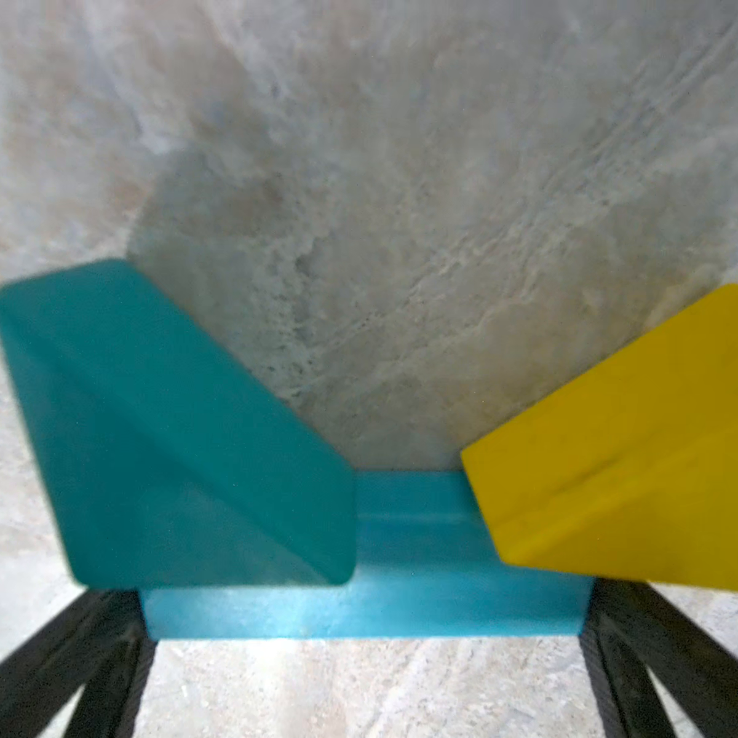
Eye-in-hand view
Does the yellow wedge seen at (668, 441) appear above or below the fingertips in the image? In the image, the yellow wedge seen at (668, 441) is above the fingertips.
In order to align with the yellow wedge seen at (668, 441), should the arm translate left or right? Pretty sure it's right.
